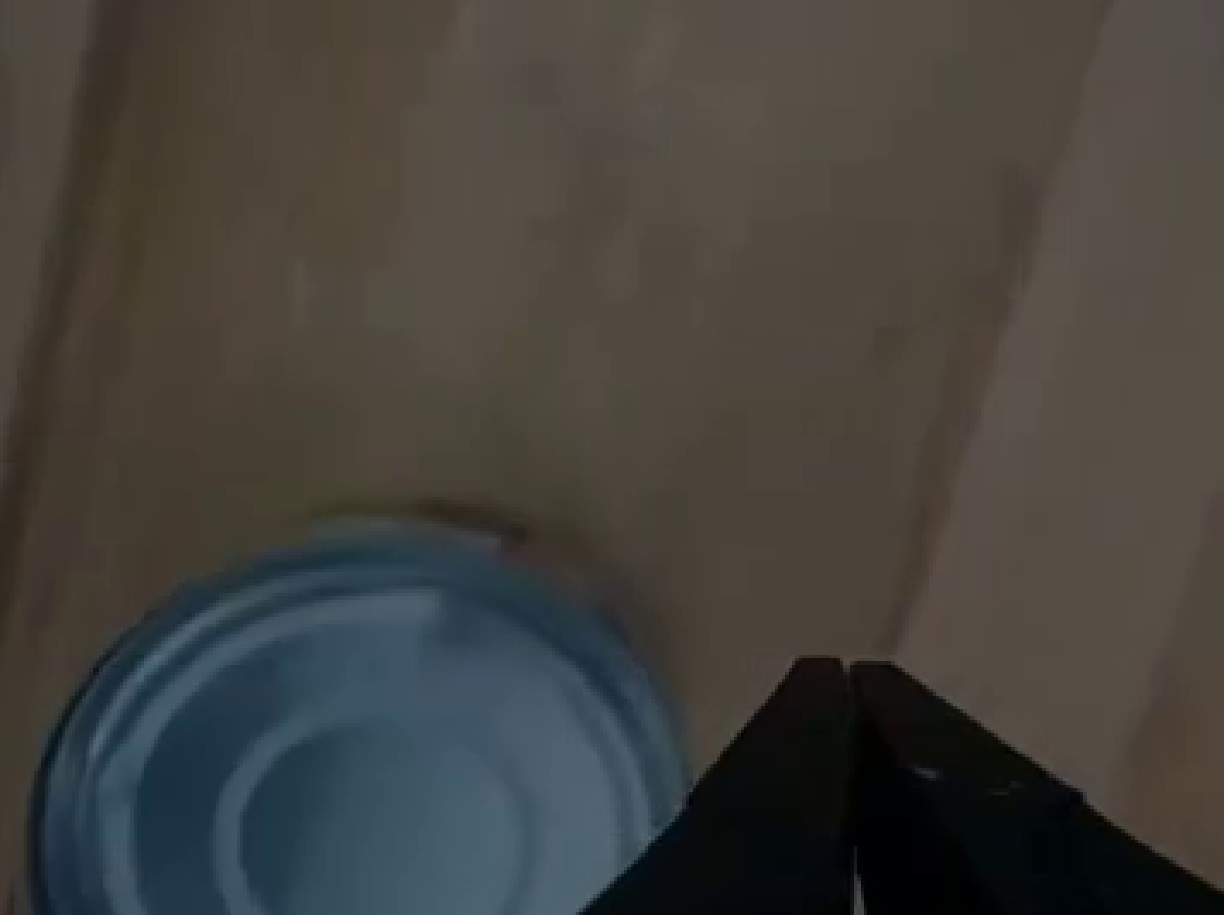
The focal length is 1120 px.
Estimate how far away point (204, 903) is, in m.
0.164
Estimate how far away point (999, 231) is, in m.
0.171
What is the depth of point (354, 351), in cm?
16.0
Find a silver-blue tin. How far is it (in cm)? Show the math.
Position in the image: (354, 755)
Opposite edges: (47, 747), (671, 724)
Apparent size = sqrt((671 - 47)**2 + (747 - 724)**2) = 624 px
True size ~ 9.1 cm
Depth = focal length * true size / apparent size = 1120 * 9.1 / 624 = 16.3 cm
